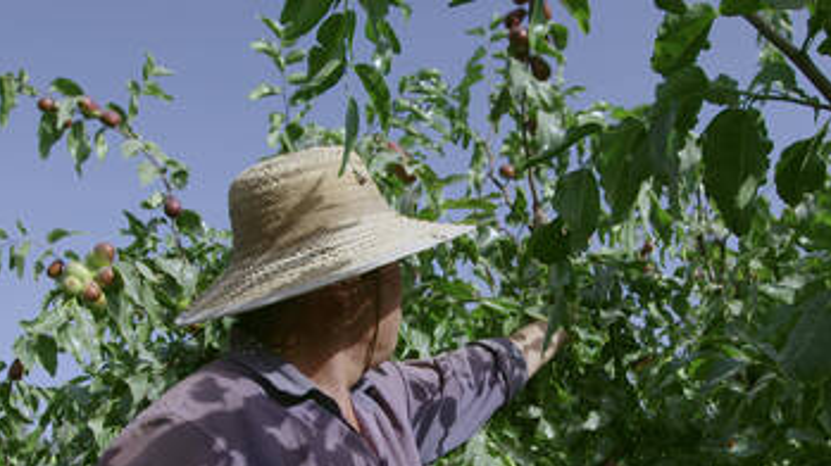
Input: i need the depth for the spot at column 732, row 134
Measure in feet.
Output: 4 feet.
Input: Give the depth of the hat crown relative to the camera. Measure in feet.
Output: 6 feet.
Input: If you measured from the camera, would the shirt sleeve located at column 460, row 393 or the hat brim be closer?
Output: The hat brim.
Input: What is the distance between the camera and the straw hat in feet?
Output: 6 feet.
